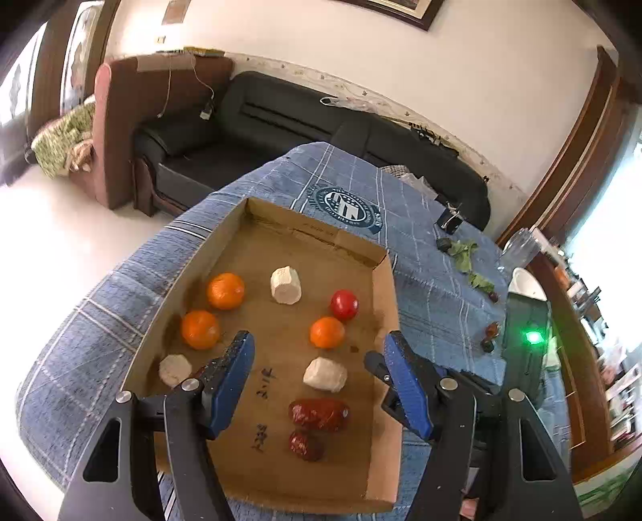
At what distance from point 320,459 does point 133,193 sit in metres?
1.628

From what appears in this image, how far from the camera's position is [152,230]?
1142 mm

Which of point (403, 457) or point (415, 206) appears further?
point (415, 206)

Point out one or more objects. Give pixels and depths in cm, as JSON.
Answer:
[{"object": "oranges", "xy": [226, 290], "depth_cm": 20.2}, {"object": "cardboard tray", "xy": [387, 320], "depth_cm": 25.9}]

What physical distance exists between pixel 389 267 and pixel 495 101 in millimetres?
1659

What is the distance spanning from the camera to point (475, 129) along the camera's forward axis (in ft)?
3.818

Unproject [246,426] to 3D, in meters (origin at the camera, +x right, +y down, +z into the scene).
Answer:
(-0.056, 0.119, 0.154)

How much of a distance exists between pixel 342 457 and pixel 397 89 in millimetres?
1690

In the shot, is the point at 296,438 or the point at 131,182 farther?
the point at 131,182

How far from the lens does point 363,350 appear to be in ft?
0.808

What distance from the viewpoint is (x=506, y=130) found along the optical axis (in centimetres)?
108.0

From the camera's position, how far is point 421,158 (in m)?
1.206

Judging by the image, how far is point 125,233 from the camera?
1047mm

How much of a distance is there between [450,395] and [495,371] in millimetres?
355

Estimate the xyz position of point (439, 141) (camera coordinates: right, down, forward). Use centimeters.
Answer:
(74.0, -80.0, 125.4)

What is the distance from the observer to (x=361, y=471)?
155 millimetres

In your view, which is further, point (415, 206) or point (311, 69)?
point (311, 69)

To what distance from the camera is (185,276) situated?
0.629ft
